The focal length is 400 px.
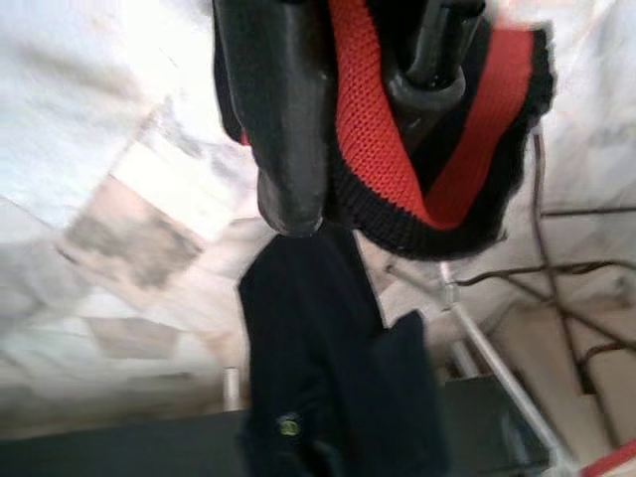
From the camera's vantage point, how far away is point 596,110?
100.3cm

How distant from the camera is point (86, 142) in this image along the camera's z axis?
2.818ft

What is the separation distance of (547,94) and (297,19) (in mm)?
64

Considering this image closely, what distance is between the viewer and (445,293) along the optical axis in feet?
3.034

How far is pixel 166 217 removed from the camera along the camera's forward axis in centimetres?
102.7

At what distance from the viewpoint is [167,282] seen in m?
1.204

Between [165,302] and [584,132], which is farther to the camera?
[165,302]

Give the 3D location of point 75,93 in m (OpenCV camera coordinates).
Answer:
(-0.491, -0.306, 0.787)

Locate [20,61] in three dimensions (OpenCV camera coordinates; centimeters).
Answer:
(-56.0, -34.7, 73.4)

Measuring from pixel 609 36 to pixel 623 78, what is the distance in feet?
0.430

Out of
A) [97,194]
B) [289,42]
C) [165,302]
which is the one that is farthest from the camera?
[165,302]

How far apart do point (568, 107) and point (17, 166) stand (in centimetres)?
132.6

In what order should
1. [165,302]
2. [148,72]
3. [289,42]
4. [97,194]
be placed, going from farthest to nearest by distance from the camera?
[165,302], [97,194], [148,72], [289,42]

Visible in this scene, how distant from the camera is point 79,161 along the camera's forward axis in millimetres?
888

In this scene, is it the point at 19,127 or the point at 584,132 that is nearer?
the point at 19,127

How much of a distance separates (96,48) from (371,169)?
0.873 metres

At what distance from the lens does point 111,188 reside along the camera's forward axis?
0.946 m

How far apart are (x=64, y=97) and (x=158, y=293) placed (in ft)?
2.076

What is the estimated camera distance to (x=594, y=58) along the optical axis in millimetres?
906

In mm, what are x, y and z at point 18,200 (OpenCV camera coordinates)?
(-718, -108, 934)

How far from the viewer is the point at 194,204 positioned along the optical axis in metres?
1.013

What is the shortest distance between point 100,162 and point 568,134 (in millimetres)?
1183

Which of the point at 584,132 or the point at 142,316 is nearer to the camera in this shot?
the point at 584,132
